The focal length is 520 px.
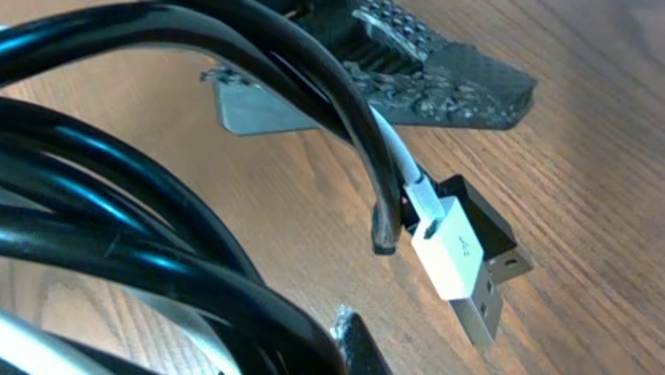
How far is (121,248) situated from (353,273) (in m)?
0.278

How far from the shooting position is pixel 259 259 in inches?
14.40

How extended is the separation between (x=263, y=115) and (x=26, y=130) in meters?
0.071

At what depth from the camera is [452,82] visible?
0.447 feet

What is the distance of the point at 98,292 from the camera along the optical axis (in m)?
0.390

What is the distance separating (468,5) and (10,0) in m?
0.535

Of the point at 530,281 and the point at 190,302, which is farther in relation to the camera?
the point at 530,281

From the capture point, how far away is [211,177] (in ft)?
1.335

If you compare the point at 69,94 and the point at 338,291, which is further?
the point at 69,94

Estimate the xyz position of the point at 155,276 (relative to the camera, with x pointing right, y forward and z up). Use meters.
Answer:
(-0.026, 0.075, -0.013)

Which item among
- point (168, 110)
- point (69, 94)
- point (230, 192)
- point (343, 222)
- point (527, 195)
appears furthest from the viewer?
point (69, 94)

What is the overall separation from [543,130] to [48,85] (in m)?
0.466

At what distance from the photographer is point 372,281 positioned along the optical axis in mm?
338

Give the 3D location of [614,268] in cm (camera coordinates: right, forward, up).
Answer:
(15.9, 30.6, -4.6)

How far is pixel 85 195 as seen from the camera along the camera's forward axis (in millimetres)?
76

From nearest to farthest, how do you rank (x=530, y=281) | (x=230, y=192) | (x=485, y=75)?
1. (x=485, y=75)
2. (x=530, y=281)
3. (x=230, y=192)

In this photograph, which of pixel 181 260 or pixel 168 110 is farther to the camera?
pixel 168 110

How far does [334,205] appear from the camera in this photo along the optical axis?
1.209 feet

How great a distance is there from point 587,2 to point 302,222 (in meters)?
0.259

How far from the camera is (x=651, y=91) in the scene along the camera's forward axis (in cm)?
34.5

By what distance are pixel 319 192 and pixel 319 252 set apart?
0.150ft

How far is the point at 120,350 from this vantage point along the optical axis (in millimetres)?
365

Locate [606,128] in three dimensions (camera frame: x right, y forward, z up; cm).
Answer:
(17.3, 34.2, 3.8)
